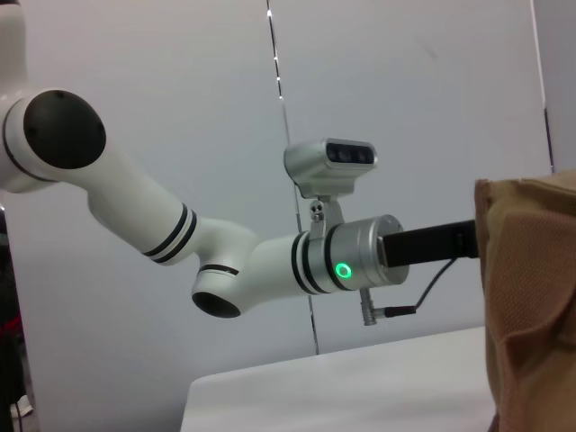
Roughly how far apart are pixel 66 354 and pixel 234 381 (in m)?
0.249

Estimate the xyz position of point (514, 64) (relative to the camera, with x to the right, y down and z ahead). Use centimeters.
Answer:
(35.4, -24.6, 88.5)

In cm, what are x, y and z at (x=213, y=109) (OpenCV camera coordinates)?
(-11.9, -16.0, 80.9)

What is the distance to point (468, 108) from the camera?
87.3cm

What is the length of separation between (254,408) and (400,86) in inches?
20.46

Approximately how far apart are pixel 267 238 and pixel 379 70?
311 millimetres

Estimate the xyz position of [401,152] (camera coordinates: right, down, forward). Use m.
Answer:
(0.169, -0.102, 0.857)

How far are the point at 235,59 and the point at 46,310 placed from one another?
45.6 cm

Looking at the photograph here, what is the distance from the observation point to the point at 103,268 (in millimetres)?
804

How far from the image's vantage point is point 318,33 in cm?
82.8

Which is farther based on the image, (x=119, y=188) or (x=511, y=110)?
(x=511, y=110)

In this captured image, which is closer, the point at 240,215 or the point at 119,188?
the point at 119,188

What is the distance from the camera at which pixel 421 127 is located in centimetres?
86.1

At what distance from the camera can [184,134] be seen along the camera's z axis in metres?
0.805

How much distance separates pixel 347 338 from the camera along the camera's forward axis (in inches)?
33.80

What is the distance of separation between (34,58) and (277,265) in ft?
1.631

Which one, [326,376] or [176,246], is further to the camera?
[326,376]

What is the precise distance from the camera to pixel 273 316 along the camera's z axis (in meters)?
0.841

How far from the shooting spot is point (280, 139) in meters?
0.825

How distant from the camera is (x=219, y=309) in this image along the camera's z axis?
0.587 meters

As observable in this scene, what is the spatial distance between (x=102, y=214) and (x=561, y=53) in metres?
0.745
